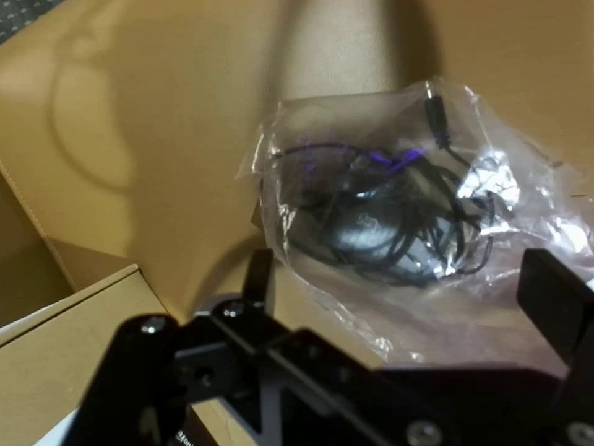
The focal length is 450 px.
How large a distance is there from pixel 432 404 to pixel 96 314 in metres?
0.265

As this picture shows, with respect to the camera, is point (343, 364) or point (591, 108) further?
point (591, 108)

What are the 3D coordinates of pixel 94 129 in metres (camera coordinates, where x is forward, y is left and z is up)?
(0.375, 0.163, 0.075)

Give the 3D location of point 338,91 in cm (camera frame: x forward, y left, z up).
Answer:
(34.5, -3.1, 10.0)

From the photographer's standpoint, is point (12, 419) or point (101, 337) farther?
point (101, 337)

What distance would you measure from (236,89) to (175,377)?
28.6cm

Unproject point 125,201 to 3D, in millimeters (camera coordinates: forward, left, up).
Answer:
(368, 136, 17)

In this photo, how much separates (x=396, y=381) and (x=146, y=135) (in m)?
0.326

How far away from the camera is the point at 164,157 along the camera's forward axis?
0.364 meters

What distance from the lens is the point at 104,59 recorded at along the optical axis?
376 mm

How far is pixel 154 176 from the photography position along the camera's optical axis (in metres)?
0.364

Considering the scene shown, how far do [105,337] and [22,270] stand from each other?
11.7cm

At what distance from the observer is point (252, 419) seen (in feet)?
0.350

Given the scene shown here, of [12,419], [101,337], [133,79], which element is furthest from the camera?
[133,79]

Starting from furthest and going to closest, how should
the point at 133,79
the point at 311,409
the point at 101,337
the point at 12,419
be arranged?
the point at 133,79 → the point at 101,337 → the point at 12,419 → the point at 311,409

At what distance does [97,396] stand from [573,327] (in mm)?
123

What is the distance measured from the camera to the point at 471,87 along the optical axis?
333 mm

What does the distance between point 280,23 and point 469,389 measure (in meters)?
0.331

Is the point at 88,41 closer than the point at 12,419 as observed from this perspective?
No

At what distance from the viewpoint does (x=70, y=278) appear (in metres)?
0.379

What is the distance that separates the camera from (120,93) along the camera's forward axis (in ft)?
1.221

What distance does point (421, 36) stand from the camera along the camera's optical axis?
0.340m

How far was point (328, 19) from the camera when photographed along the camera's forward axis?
35.1 cm
